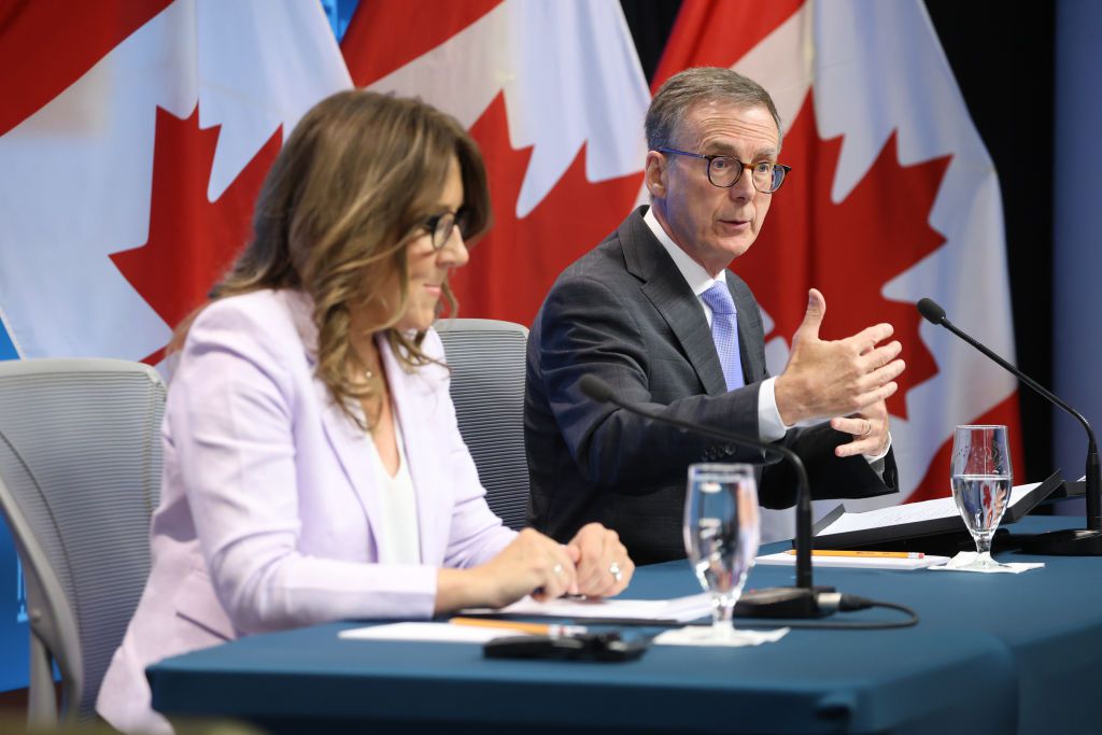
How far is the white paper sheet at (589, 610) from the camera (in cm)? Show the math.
Opposite edges: (464, 613), (713, 607)
Physical size ≈ 28.5 cm
Size in the image = √((713 - 464)² + (613 - 607)²) = 249 px
Focal length ≈ 5490 px
Distance = focal length · physical size / size in the image = 5490 · 28.5 / 249 = 628.4 cm
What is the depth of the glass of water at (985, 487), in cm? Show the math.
Opposite edges: (981, 424), (981, 568)
Physical size ≈ 17.2 cm
Size in the image = 568 - 424 = 144 px
Distance = focal length · physical size / size in the image = 5490 · 17.2 / 144 = 655.8 cm
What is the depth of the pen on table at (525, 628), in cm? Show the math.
Opposite edges: (448, 622), (583, 632)
Physical size ≈ 15.2 cm
Size in the image = √((583 - 448)² + (632 - 622)²) = 135 px
Distance = focal length · physical size / size in the image = 5490 · 15.2 / 135 = 618.1 cm
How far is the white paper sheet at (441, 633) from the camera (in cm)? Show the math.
Opposite edges: (342, 630), (519, 635)
Physical size ≈ 19.7 cm
Size in the image = √((519 - 342)² + (635 - 630)²) = 177 px
Distance = focal length · physical size / size in the image = 5490 · 19.7 / 177 = 611.0 cm
